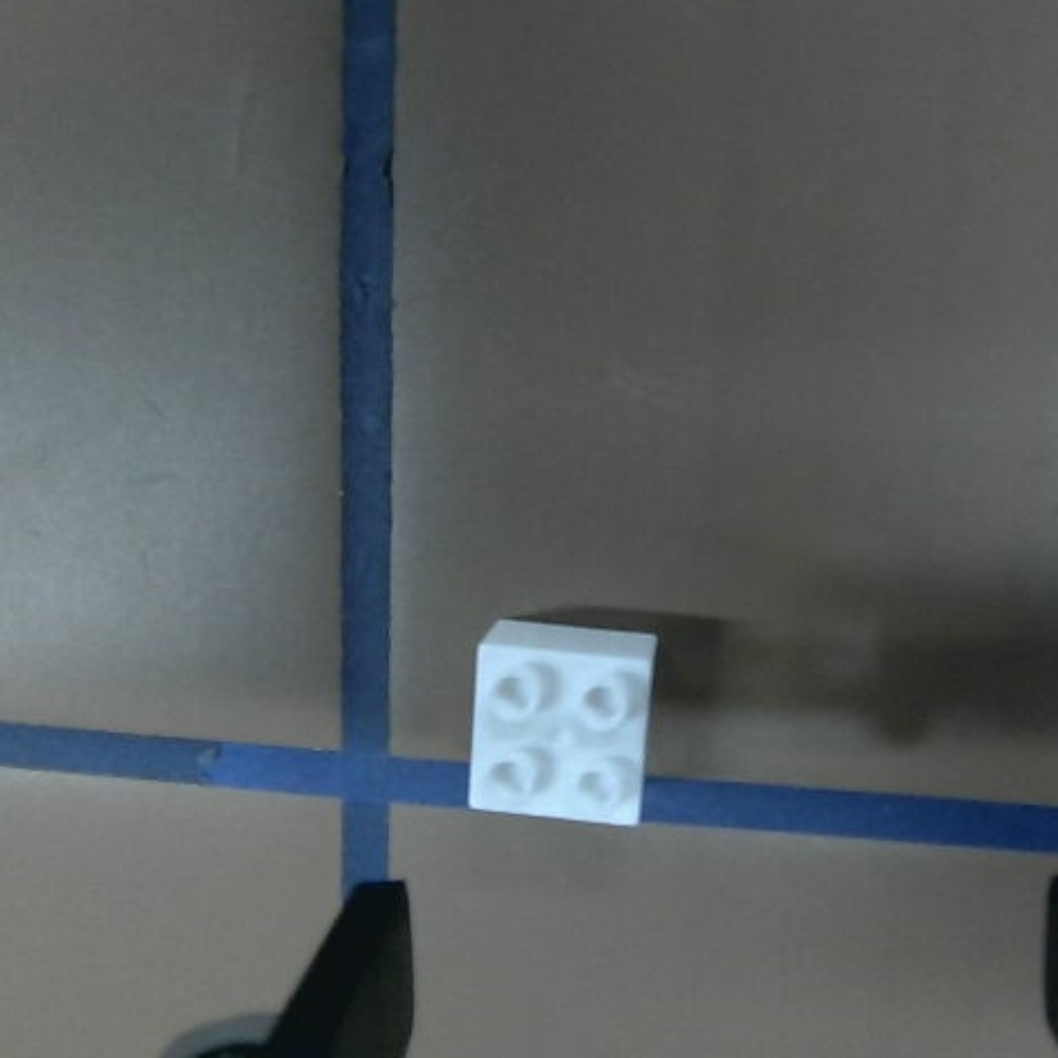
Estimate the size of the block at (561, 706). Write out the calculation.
Real span ~ 3.5 cm
Opposite edges: (551, 816), (569, 626)
Span in the image = sqrt((569 - 551)**2 + (816 - 626)**2) = 191 px
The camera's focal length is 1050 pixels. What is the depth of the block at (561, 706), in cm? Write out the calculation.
Depth = focal length * real span / span in the image = 1050 * 3.5 / 191 = 19.2 cm
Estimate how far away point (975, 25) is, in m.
0.186
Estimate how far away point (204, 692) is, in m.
0.215
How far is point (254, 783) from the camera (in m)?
0.216
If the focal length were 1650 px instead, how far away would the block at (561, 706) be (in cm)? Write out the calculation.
Depth = focal length * real span / span in the image = 1650 * 3.5 / 191 = 30.2 cm
